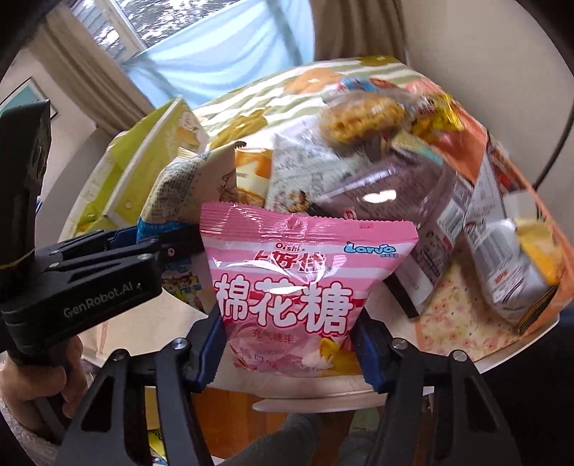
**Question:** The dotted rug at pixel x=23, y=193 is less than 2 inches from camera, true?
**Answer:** I can't see the dotted rug here.

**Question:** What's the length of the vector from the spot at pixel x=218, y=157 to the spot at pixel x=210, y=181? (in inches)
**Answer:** 0.5 inches or so.

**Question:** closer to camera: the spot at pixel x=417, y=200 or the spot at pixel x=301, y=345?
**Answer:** It looks like the spot at pixel x=301, y=345 is nearer.

